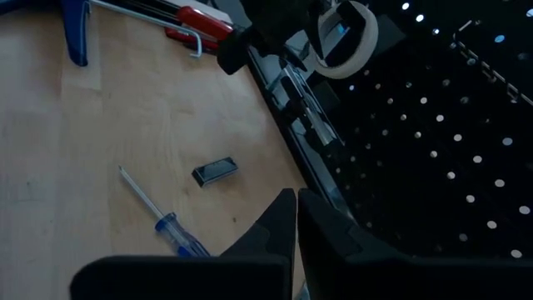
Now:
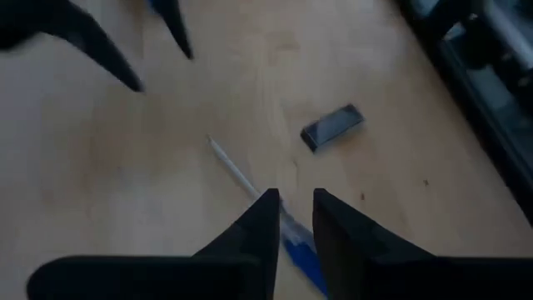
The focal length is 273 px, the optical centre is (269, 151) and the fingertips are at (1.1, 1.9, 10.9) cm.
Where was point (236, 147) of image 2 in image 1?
[141, 176]
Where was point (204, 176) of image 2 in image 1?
[112, 196]
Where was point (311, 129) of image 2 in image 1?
[200, 170]
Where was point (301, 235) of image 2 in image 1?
[188, 240]
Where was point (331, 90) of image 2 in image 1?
[216, 146]
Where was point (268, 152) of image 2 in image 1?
[166, 182]
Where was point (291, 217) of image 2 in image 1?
[182, 227]
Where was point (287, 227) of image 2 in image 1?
[178, 233]
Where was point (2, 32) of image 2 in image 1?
out of view
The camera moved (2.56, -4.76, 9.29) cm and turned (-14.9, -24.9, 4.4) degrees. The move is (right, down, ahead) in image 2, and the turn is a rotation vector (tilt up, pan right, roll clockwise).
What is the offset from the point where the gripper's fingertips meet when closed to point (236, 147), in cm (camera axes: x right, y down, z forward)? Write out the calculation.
In image 1: (141, 176)
Lens distortion: small
With the camera's turn undone = (141, 176) rotated by (14.9, 24.9, -4.4) degrees = (267, 109)
Shift in y = 109 - 147 = -38 px
Pixels from centre = 109 - 151 = -42 px
Depth = (focal length * move down - pixels from centre * move ahead) / shift = (273 * (-4.76) - (-42) * 9.29) / (-38) = (-1299.48 - (-390.18)) / (-38) = -909.3 / (-38) = 23.9 cm
Right of the camera = (x - centre x) * depth / focal length = (236 - 269) * 23.9 / 273 = -2.9 cm
Down from the camera = (y - centre y) * depth / focal length = (147 - 151) * 23.9 / 273 = -0.4 cm
Offset = (right, down, depth) - fingertips = (-2.9, -0.4, 23.9) - (1.1, 1.9, 10.9) = (-4.0, -2.3, 13.0) cm
If I closed now, would that point be between the fingertips? no
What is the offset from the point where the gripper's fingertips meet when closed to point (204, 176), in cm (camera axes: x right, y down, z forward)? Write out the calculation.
In image 1: (112, 196)
Lens distortion: small
With the camera's turn undone = (112, 196) rotated by (14.9, 24.9, -4.4) degrees = (247, 128)
Shift in y = 128 - 176 = -48 px
Pixels from centre = 128 - 151 = -23 px
Depth = (focal length * move down - pixels from centre * move ahead) / shift = (273 * (-4.76) - (-23) * 9.29) / (-48) = (-1299.48 - (-213.67)) / (-48) = -1085.81 / (-48) = 22.6 cm
Right of the camera = (x - centre x) * depth / focal length = (204 - 269) * 22.6 / 273 = -5.4 cm
Down from the camera = (y - centre y) * depth / focal length = (176 - 151) * 22.6 / 273 = 2.1 cm
Offset = (right, down, depth) - fingertips = (-5.4, 2.1, 22.6) - (1.1, 1.9, 10.9) = (-6.5, 0.2, 11.7) cm
If I closed now, would that point be between the fingertips? no
